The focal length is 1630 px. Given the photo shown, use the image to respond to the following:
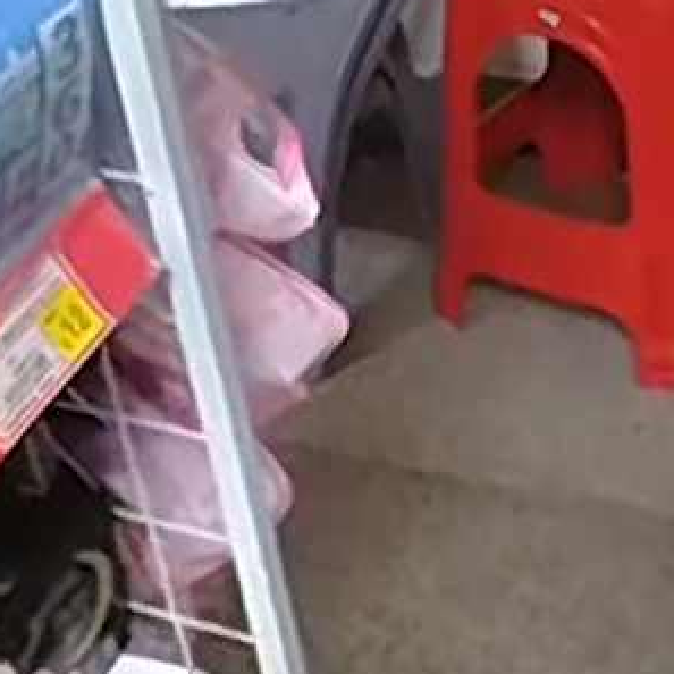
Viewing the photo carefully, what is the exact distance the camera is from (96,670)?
0.774 meters

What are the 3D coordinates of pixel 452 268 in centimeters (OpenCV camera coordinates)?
(12.5, -7.4, 176.4)

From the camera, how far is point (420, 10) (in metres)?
1.807

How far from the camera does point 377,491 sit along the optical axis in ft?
5.133

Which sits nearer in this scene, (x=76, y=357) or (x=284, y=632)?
(x=76, y=357)

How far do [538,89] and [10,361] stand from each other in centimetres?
139.6

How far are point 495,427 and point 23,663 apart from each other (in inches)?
36.11

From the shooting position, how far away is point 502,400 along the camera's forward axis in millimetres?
1620

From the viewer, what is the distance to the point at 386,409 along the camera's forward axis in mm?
1619

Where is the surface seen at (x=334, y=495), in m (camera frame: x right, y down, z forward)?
(-0.001, 0.147, 1.552)

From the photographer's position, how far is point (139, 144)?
611mm

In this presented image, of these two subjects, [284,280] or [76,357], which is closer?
[76,357]

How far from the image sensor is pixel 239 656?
776 millimetres

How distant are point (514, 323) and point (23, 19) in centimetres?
122.0

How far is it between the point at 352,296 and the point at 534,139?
275mm

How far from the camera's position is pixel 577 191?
1.824 metres

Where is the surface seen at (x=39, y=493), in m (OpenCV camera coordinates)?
(-0.133, 0.070, 0.761)

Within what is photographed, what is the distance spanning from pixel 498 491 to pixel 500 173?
44.8cm

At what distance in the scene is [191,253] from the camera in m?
0.640

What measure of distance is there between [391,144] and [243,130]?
1.196 meters
